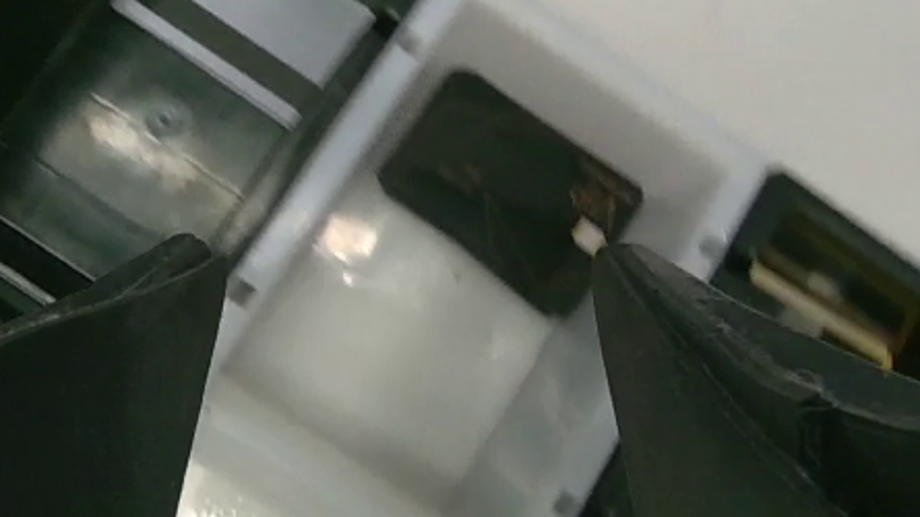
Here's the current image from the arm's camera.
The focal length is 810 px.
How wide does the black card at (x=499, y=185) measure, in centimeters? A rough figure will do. Roughly 8 centimeters.
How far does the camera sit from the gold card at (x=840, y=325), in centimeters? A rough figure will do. It's about 27 centimeters away.
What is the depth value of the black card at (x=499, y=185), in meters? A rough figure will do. Around 0.31 meters.
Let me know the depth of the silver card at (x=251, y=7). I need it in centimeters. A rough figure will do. Close to 32 centimeters.
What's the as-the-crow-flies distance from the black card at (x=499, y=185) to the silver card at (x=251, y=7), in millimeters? Around 119 millimeters.
